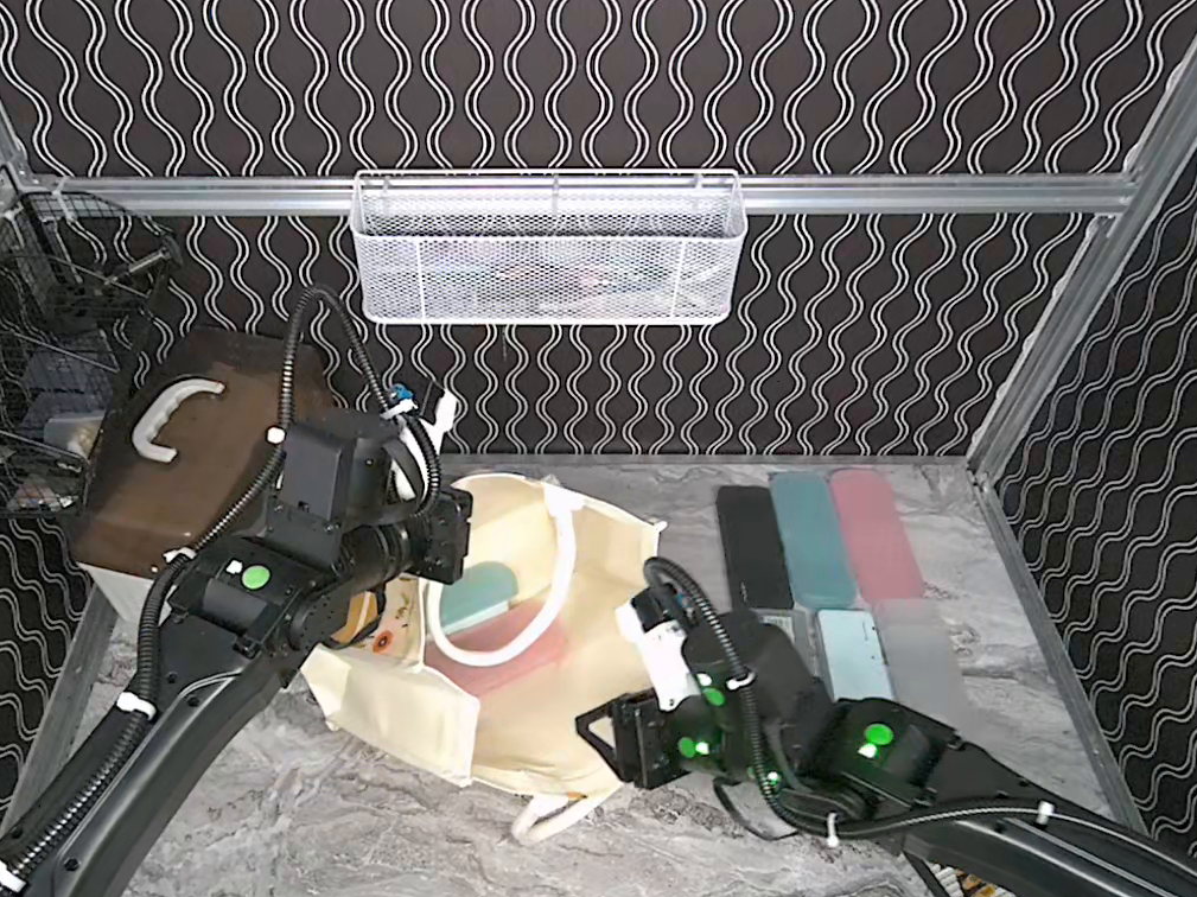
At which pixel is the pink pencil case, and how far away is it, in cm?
(886, 565), 112.0 cm
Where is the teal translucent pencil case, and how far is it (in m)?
(817, 553), 1.108 m
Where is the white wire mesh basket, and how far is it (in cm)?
(420, 246), 86.4 cm
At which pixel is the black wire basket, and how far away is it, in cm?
(12, 399), 94.4 cm
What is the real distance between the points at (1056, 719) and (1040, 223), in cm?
55.6
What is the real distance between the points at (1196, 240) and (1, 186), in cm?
121.4
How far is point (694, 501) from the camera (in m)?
1.174
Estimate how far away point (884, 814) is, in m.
0.519
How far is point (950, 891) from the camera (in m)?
0.849
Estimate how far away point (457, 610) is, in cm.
96.8
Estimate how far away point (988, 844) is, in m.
0.488
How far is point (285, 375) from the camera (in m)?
0.523
